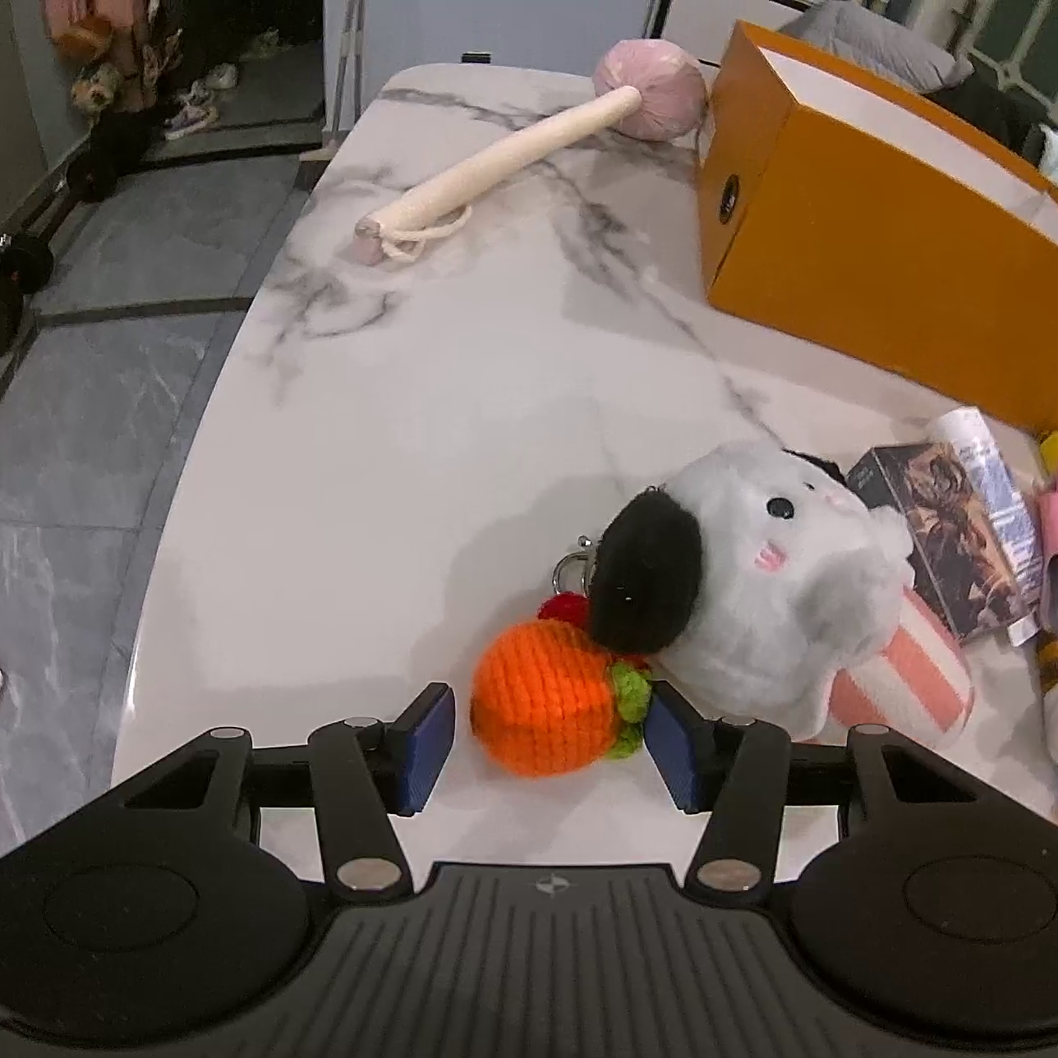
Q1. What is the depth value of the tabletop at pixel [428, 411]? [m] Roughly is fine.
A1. Depth: 0.22 metres.

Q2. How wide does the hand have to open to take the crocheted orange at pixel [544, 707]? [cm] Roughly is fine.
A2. Somewhere near 3 centimetres.

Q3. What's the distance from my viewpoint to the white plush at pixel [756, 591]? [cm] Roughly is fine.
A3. Estimated at 13 centimetres.

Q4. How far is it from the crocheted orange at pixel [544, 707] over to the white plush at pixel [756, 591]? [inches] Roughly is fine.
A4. I'd say 2 inches.

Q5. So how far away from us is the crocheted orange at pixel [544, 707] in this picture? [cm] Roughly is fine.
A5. I'd say 13 centimetres.

